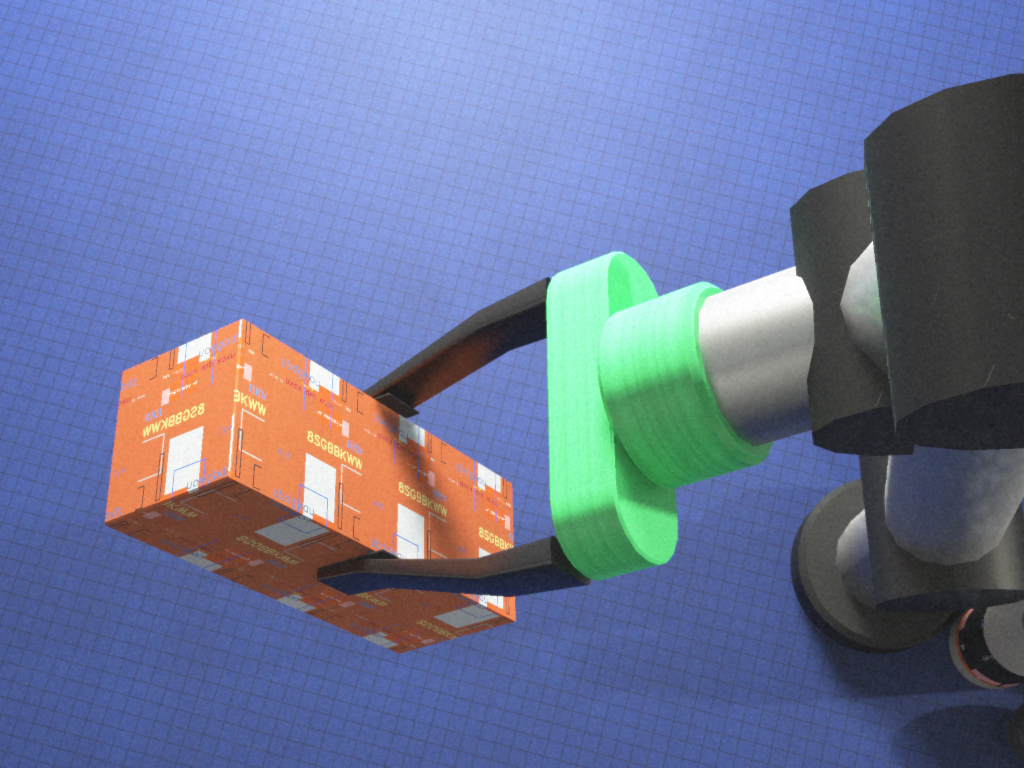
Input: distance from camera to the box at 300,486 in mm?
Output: 628
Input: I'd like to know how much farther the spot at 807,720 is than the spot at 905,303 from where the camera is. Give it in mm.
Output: 499
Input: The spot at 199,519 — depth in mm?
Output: 626
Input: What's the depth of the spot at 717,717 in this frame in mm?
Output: 926
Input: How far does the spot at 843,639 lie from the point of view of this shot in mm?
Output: 919
